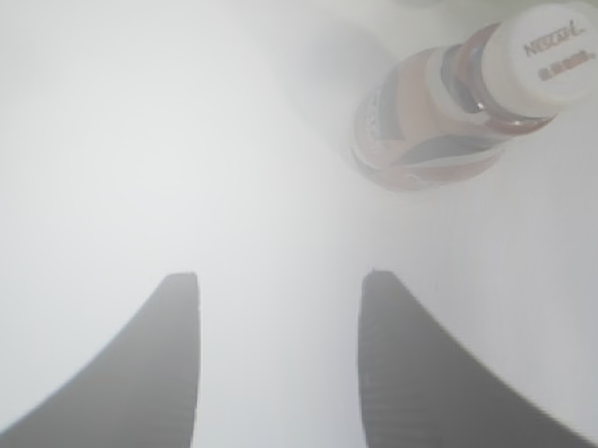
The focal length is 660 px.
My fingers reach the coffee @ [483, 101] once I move 6.7 cm to the right, 0.9 cm up and 10.5 cm forward.
